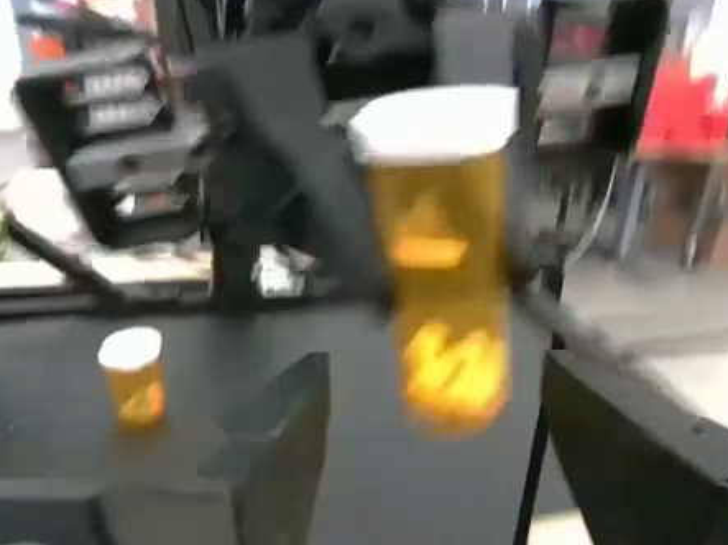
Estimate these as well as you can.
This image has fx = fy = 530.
Operator: does the bottle located at 434,261 sit further than 2 inches away from the lens
Robot: Yep.
Operator: does the spot at 483,447 sit further than 7 inches away from the lens
Robot: Yep.
Operator: does the spot at 521,12 sit further than 2.3 inches away from the lens
Robot: Yep.
